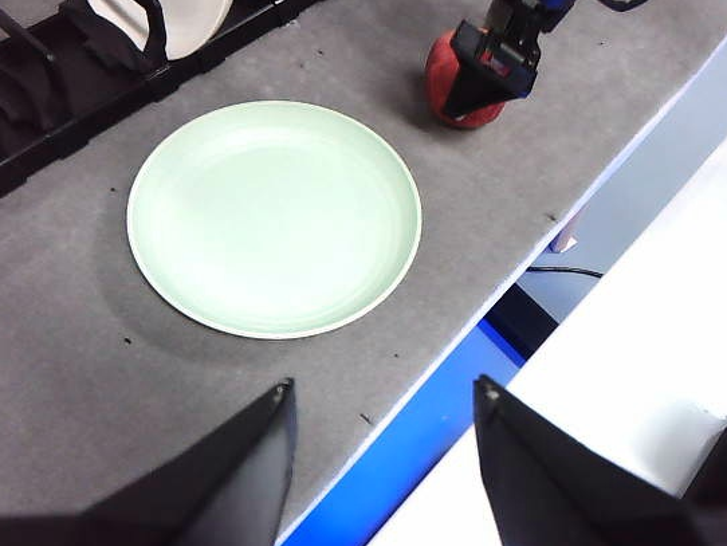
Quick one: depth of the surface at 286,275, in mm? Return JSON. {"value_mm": 422}
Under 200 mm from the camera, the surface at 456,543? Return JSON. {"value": false}
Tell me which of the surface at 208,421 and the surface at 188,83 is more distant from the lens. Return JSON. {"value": "surface at 188,83"}
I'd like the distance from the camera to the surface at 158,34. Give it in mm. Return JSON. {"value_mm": 460}
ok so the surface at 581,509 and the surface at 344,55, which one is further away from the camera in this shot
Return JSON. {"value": "surface at 344,55"}
